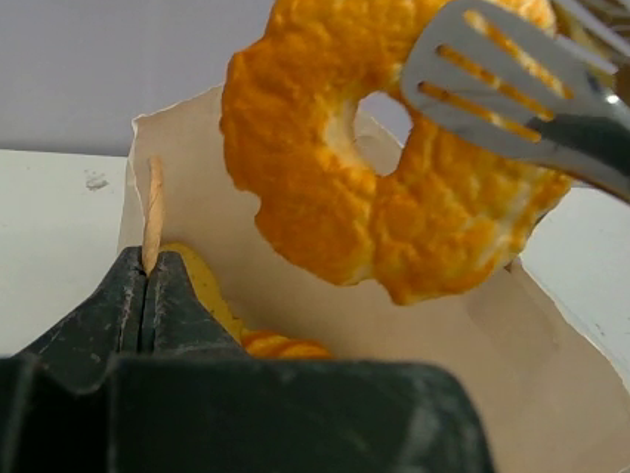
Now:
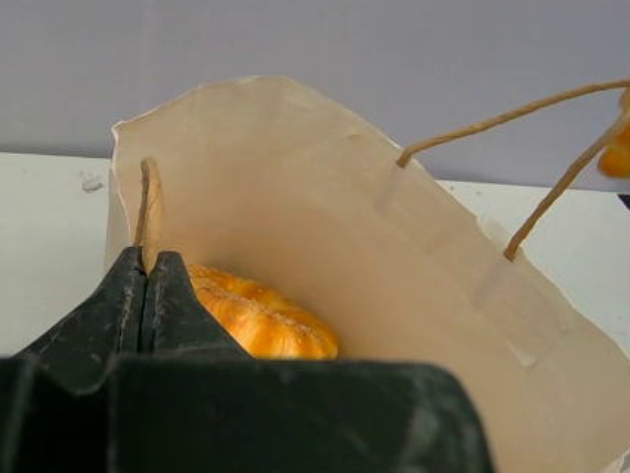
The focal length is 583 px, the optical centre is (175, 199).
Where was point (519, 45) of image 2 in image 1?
hidden
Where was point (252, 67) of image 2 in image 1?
hidden
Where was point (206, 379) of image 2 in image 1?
on the gripper
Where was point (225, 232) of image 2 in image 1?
[234, 233]
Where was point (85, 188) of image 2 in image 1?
[89, 186]
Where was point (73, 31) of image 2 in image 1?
[79, 28]
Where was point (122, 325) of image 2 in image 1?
on the gripper
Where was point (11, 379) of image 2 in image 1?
on the gripper
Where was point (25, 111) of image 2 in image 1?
[30, 108]
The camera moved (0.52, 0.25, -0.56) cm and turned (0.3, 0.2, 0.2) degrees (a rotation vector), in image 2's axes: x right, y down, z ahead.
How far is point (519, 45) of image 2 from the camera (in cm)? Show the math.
In image 1: hidden, so can't triangulate
Depth by eye ≈ 64.4 cm
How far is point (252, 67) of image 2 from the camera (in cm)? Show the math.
In image 1: hidden, so can't triangulate
Depth by eye ≈ 66.6 cm
